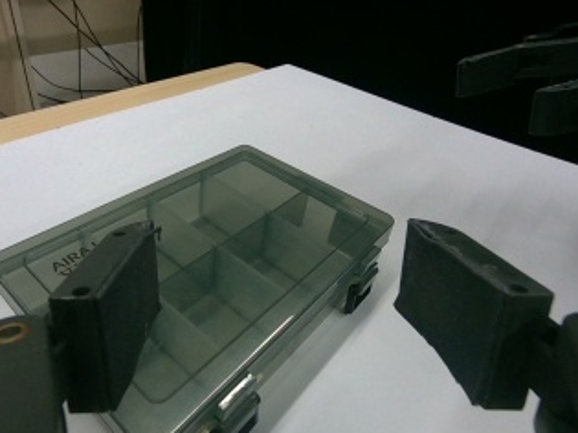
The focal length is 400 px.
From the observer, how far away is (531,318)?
0.07 metres

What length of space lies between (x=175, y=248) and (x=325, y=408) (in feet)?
0.42

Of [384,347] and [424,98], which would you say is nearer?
[384,347]

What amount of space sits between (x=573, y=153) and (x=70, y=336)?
0.93 m

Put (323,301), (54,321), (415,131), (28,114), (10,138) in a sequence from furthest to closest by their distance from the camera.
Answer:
(415,131)
(28,114)
(10,138)
(323,301)
(54,321)

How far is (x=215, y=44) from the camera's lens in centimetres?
119.9

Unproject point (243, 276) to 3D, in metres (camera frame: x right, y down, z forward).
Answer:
(-0.026, 0.034, 0.225)

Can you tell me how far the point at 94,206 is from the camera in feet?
0.98

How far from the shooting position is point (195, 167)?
0.29m

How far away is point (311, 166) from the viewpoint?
0.41 meters

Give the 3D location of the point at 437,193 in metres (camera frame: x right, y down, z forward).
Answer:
(0.146, -0.023, 0.412)

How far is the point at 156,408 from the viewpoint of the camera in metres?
0.15

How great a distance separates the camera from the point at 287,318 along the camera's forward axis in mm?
194

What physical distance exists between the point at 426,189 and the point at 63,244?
1.095 feet

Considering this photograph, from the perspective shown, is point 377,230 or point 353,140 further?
point 353,140

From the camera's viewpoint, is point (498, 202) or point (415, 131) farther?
point (415, 131)

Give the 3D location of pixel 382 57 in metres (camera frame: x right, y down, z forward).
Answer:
(0.213, -0.367, 0.944)

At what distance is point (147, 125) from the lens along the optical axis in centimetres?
42.1

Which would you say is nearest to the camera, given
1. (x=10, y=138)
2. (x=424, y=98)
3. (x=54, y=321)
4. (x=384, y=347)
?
(x=54, y=321)

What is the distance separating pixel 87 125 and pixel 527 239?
1.442ft

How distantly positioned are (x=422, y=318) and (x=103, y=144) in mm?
364

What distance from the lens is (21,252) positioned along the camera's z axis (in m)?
0.19

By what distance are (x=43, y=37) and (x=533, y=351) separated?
160.3 cm
